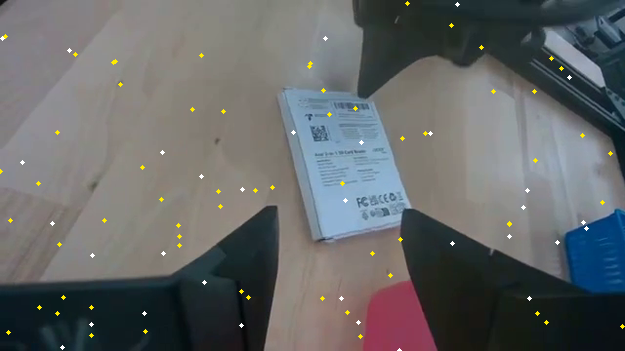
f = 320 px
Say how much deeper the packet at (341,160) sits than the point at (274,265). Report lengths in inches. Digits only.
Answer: 5.6
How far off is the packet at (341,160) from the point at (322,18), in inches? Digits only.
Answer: 6.1
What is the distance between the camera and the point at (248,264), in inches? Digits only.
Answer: 2.6
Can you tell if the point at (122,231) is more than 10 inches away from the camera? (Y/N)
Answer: N
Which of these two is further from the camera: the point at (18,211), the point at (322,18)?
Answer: point at (322,18)
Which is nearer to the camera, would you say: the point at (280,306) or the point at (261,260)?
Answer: point at (261,260)
